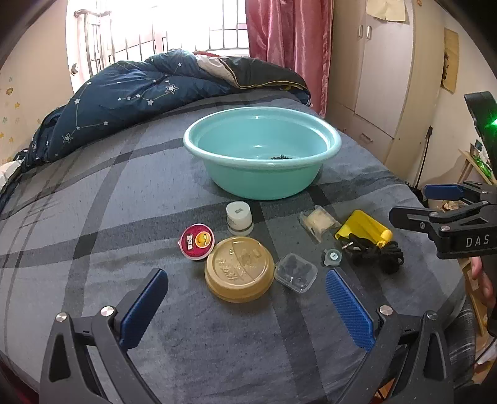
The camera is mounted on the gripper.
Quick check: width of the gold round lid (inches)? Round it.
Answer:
3
